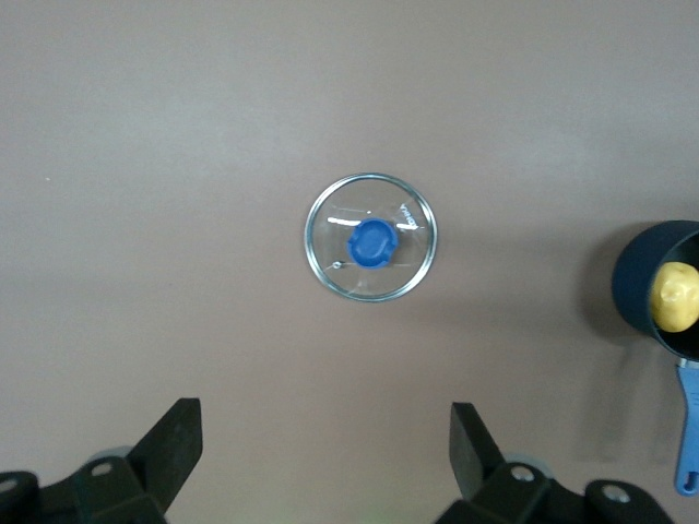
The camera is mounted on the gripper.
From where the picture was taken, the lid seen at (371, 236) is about 0.508m away.
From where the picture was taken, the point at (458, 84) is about 0.527m away.
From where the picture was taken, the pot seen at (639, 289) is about 0.515m away.
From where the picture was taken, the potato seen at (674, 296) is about 0.511m away.
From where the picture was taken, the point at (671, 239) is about 0.497m away.
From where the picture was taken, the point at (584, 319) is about 0.584m away.
